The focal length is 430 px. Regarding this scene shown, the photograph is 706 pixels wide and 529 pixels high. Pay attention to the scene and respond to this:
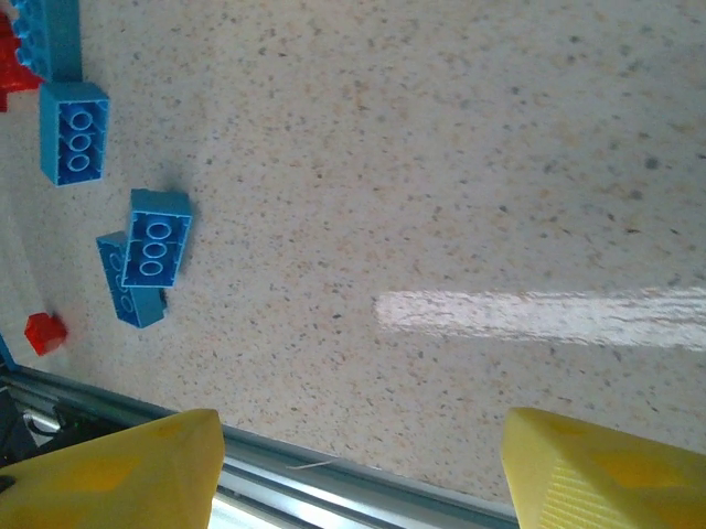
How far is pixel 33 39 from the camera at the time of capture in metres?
0.255

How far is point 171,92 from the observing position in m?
0.236

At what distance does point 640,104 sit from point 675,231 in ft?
0.132

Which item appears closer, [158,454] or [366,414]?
[158,454]

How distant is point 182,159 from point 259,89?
77 millimetres

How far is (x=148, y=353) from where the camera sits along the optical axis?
363 millimetres

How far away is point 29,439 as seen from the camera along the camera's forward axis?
27.95 inches

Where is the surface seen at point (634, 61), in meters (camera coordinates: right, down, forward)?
(0.081, -0.060, 0.123)

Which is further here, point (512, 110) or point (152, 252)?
point (152, 252)

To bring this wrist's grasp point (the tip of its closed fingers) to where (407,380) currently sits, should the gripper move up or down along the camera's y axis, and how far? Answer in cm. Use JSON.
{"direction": "down", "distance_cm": 2.0}

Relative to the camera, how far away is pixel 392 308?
0.202 meters

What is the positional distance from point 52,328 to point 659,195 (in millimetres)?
524

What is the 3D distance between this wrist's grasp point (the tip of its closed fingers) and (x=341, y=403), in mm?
159

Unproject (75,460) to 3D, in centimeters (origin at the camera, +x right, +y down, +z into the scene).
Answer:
(-4.5, 3.1, 6.9)

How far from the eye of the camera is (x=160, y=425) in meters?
0.081

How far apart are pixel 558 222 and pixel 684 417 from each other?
80mm

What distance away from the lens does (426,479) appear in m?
0.229

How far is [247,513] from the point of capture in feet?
1.182

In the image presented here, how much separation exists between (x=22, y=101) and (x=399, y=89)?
0.331m

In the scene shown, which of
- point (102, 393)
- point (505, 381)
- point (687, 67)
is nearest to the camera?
point (687, 67)

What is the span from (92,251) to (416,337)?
29.7 centimetres

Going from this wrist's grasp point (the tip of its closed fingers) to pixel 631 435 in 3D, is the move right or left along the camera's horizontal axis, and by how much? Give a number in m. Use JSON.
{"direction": "right", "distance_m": 0.046}

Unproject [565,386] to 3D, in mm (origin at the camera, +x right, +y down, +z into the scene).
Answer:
(83, 46, 168)

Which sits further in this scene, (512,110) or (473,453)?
(473,453)

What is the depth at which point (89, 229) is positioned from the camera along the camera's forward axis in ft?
1.133

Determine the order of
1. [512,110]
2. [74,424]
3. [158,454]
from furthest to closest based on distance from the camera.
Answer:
[74,424] > [512,110] > [158,454]

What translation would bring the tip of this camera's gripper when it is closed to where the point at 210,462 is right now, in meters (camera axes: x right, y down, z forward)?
(-0.031, 0.004, -0.007)
